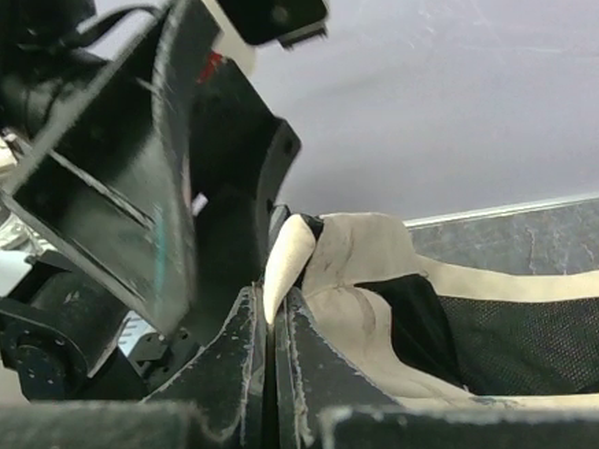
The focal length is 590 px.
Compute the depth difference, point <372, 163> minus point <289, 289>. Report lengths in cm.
50.1
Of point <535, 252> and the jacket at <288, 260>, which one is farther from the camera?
point <535, 252>
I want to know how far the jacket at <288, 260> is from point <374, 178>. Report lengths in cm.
51.5
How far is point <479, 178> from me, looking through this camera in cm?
61.2
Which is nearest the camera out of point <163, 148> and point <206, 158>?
point <163, 148>
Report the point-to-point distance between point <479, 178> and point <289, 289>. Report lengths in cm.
51.3
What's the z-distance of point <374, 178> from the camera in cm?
64.8
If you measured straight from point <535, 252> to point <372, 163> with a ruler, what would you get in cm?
21.4
